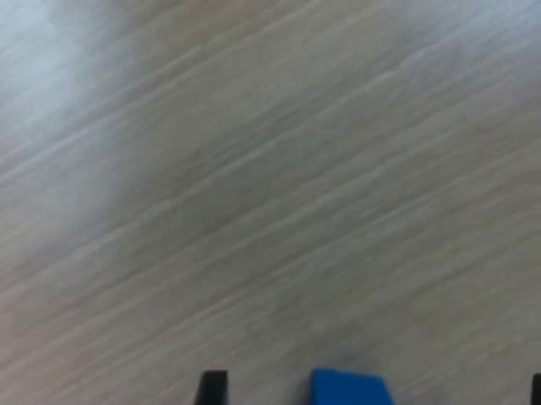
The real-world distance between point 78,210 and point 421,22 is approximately 138 mm.
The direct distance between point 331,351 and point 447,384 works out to 43 mm.
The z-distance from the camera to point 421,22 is 180 mm.
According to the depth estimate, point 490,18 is 180 mm from the camera.
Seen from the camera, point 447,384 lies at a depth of 187 mm.
